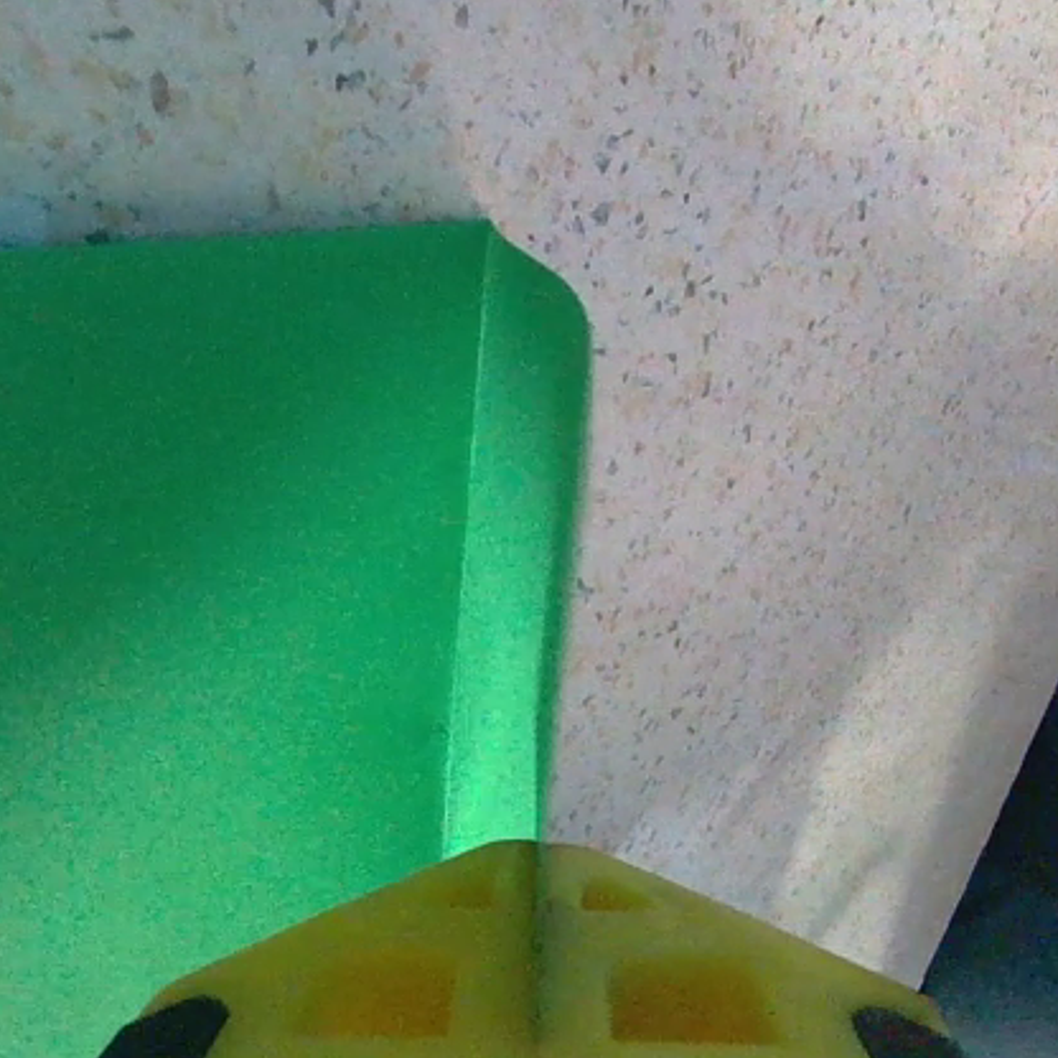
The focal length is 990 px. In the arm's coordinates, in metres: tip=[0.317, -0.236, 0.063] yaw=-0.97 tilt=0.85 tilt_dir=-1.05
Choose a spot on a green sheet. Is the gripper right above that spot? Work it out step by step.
Green sheet: at (141, 563)
Where the gripper would land: (242, 683)
Gap right in the image ≈ -0.008 m
Gap up in the image ≈ 0.021 m
Image right, in the arm's axes = (cos(yaw), sin(yaw)) = (cos(-0.97), sin(-0.97)) = (0.565, -0.825)
Image up, in the arm's axes = (-sin(yaw), cos(yaw)) = (0.825, 0.565)
Move = gap right × image right + gap up × image up = -0.008 × (0.565, -0.825) + 0.021 × (0.825, 0.565) = (0.013, 0.018) m
Target = tip + move = (0.317, -0.236) + (0.013, 0.018) = (0.330, -0.218) m
Distance to move = √(0.013² + 0.018²) = 0.022 m
Lined up (within 0.02 m)? 0.022 ≥ 0.02, so no
